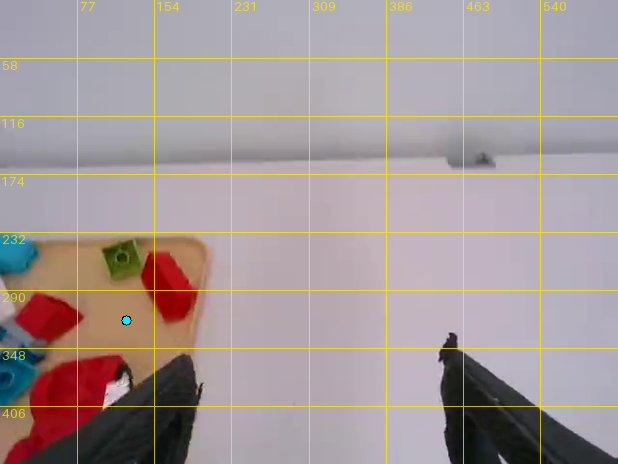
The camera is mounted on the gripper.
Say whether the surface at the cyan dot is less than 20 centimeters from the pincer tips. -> No
